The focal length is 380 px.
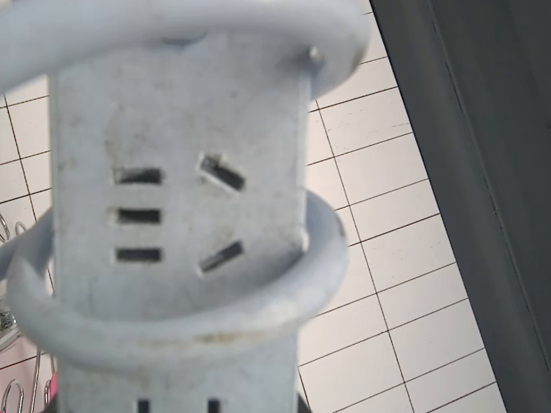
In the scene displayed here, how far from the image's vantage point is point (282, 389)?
8.1cm

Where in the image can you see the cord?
(58, 37)

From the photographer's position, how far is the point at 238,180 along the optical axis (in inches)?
2.81

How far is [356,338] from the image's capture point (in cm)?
64.9

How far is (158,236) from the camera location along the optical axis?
0.07m

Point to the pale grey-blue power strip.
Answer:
(175, 195)

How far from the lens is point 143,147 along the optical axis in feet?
0.21

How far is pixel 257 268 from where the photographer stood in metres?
0.07

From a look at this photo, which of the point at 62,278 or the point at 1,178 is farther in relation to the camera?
the point at 1,178

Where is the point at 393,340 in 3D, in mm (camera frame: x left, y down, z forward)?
(-170, 191, 670)

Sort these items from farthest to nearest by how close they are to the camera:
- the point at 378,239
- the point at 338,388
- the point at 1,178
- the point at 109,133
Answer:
1. the point at 378,239
2. the point at 338,388
3. the point at 1,178
4. the point at 109,133

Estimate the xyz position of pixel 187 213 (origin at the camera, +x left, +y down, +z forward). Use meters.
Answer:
(0.017, 0.001, 0.070)

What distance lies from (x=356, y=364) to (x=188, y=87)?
64.3 cm

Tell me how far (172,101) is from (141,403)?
0.06 m

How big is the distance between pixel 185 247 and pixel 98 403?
0.03 meters

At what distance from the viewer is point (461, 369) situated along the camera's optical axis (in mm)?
701

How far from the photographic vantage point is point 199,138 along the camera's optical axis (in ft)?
0.22

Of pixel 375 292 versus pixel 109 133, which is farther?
pixel 375 292

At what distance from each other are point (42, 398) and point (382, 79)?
0.70 metres
